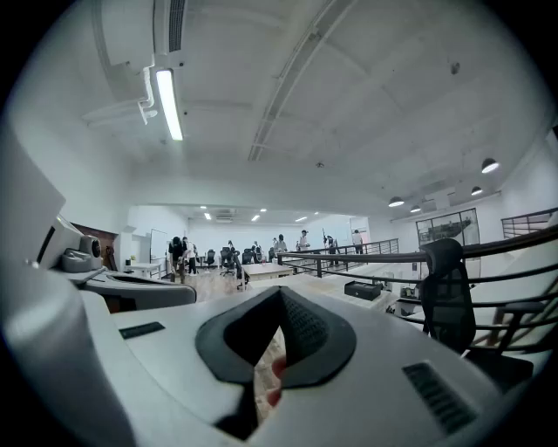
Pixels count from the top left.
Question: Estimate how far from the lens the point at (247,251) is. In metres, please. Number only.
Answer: 4.84

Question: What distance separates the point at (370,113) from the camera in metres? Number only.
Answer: 2.01

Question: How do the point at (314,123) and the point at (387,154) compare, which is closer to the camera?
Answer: point at (314,123)

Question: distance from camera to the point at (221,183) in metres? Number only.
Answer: 2.93

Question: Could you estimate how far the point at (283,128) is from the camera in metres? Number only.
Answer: 2.56

